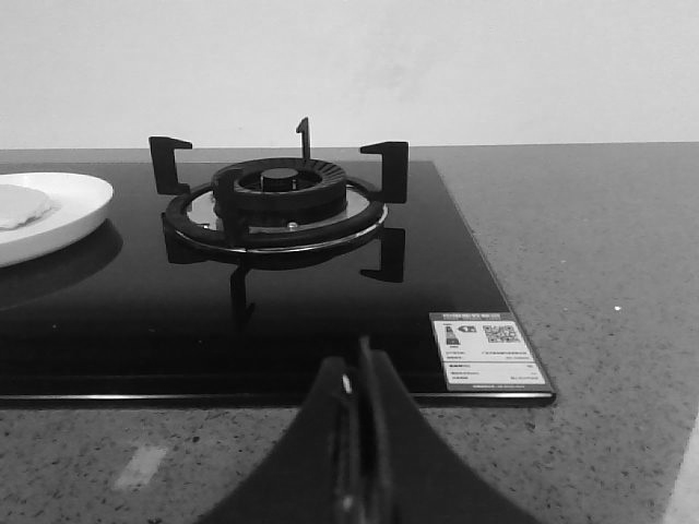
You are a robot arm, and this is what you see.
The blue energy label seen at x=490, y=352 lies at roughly 26.6 centimeters from the camera.
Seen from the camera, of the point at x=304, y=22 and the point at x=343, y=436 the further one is the point at x=304, y=22.
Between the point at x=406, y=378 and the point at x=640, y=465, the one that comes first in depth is the point at x=640, y=465.
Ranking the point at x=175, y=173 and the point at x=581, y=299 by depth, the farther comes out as the point at x=175, y=173.
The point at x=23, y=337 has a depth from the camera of 28.4 centimeters.
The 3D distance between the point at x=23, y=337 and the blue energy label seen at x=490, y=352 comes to 24.1 centimeters.
